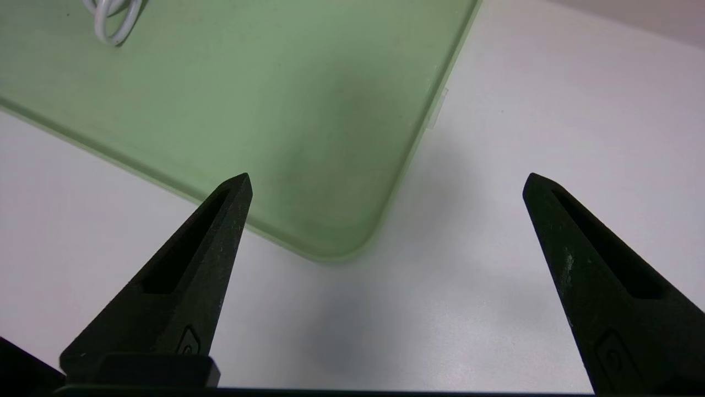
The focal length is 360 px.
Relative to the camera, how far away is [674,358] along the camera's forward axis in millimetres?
59

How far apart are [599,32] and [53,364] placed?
43.3cm

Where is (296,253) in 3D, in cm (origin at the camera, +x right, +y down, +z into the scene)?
(-3.9, 3.5, 23.6)

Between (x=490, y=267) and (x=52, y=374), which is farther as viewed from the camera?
(x=52, y=374)

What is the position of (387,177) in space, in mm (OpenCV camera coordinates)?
(21, -15, 237)

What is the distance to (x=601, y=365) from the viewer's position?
0.075 m

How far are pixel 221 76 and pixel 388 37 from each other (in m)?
0.123

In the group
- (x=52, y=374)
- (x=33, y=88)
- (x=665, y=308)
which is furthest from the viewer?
(x=33, y=88)

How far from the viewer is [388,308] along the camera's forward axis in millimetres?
226

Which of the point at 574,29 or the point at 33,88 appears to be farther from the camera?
the point at 33,88

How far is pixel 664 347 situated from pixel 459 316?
0.168 meters

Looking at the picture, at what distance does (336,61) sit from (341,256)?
0.135 meters

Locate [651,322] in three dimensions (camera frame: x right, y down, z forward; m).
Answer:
(0.054, 0.022, 0.064)

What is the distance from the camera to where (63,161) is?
0.263 meters

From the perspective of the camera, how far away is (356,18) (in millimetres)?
254

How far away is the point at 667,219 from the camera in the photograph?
0.713 ft

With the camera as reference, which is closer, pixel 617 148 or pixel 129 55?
pixel 617 148

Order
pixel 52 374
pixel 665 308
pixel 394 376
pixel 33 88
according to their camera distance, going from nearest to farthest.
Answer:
pixel 665 308 < pixel 394 376 < pixel 52 374 < pixel 33 88

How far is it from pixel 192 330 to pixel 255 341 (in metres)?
0.169

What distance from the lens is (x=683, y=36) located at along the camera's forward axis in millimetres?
232

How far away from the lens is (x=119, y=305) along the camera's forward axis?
7.0 centimetres

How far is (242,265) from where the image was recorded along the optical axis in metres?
0.239

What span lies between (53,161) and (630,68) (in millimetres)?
411
